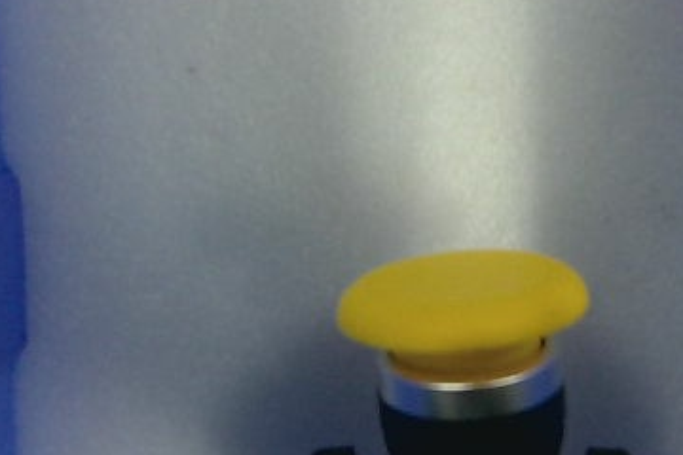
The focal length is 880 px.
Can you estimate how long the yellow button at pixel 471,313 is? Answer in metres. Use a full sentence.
Measured end to end, the yellow button at pixel 471,313 is approximately 0.042 m.
